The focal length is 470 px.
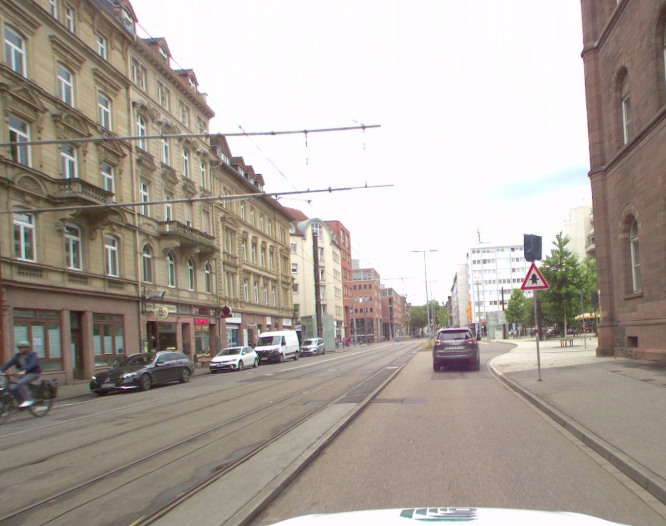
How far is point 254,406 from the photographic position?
11.0m

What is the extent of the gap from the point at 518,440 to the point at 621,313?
1252 centimetres

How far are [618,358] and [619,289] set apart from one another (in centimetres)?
276

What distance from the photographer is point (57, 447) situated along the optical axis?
7.95 meters

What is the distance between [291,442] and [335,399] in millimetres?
4671

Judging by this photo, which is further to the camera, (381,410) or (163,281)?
(163,281)

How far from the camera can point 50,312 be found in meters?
23.3

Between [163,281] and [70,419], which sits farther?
[163,281]

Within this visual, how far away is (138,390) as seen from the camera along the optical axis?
1904 cm

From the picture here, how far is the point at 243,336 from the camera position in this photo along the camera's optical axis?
1647 inches

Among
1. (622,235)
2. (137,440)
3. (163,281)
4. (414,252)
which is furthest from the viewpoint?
(414,252)

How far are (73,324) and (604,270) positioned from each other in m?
24.0

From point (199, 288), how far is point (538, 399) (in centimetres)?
3017

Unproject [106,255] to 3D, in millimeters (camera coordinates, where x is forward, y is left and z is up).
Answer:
(27455, 11163, 122)

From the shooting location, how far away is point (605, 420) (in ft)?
19.9

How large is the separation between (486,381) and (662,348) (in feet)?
17.7

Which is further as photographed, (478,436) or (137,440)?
(137,440)

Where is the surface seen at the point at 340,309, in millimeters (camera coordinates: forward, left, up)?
(81141, -1750, -7965)

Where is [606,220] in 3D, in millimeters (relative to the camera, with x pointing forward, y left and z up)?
(16748, -10512, 1712)

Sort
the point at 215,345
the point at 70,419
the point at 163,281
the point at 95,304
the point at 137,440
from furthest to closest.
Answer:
the point at 215,345
the point at 163,281
the point at 95,304
the point at 70,419
the point at 137,440

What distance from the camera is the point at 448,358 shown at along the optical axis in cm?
1656

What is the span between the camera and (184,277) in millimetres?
34121

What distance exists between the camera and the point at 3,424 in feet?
40.6
